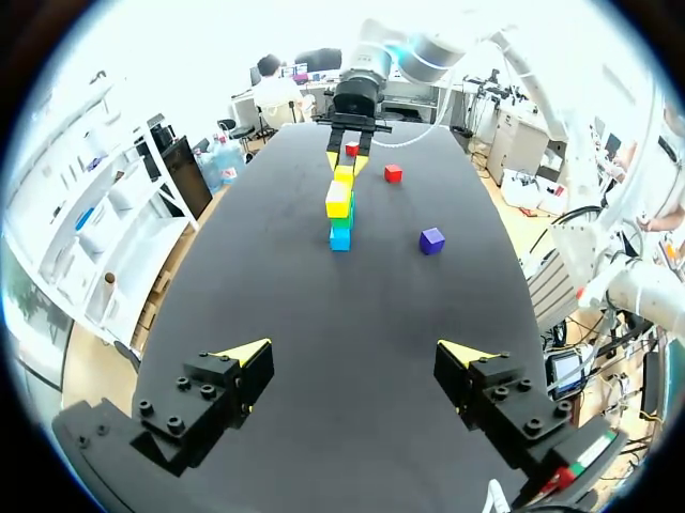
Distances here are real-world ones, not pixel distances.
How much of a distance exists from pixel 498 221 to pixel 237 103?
324.4cm

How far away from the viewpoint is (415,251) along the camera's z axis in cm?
37.3

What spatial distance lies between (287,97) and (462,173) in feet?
6.25

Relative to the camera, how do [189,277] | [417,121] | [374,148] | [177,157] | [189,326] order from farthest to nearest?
1. [417,121]
2. [177,157]
3. [374,148]
4. [189,277]
5. [189,326]

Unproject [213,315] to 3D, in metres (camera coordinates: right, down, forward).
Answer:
(-0.228, 0.089, 0.310)

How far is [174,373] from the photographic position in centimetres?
24.3

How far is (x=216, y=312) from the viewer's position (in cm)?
31.3

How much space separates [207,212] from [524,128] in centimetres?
289.1

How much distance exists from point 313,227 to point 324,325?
0.643 ft

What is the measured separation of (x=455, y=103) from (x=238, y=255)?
312.4 cm

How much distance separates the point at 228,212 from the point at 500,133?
2.31 meters

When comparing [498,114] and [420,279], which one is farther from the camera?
[498,114]

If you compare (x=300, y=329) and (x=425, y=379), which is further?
(x=300, y=329)

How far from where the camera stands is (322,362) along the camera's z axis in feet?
0.88

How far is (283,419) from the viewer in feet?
0.72

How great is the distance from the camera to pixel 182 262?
37.7 cm

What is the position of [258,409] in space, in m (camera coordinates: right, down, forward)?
(-0.123, 0.193, 0.227)

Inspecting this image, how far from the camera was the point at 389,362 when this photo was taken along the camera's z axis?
266mm

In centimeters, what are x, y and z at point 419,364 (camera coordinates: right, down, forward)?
(8.5, 13.4, 26.1)

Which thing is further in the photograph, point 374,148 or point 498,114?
point 498,114

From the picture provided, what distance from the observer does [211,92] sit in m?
1.69

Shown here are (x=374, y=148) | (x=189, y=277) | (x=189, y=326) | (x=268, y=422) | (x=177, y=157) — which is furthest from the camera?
(x=177, y=157)

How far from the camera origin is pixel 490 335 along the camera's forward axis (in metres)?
0.28
